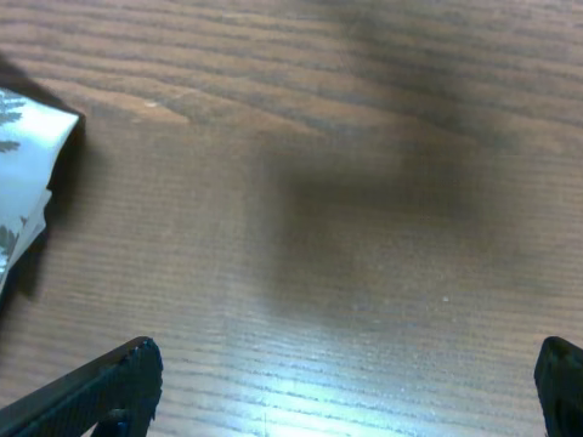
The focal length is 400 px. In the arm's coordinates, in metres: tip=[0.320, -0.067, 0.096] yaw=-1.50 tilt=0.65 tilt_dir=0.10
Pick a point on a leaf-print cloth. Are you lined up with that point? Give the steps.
Leaf-print cloth: pixel (11, 131)
Going straight down, the gripper lands at: (343, 325)
Offset right in the picture ≈ -0.165 m
Offset up in the picture ≈ 0.093 m
Picture right, in the arm's axes = (cos(yaw), sin(yaw)) = (cos(-1.50), sin(-1.50)) = (0.071, -0.997)
Picture up, in the arm's axes = (-sin(yaw), cos(yaw)) = (0.997, 0.071)
Move = offset right × picture right + offset up × picture up = -0.165 × (0.071, -0.997) + 0.093 × (0.997, 0.071) = (0.081, 0.171) m
New position = tip + move = (0.320, -0.067) + (0.081, 0.171) = (0.401, 0.104) m
Distance to move = √(0.081² + 0.171²) = 0.189 m
Lined up (within 0.02 m)? 0.189 ≥ 0.02, so no
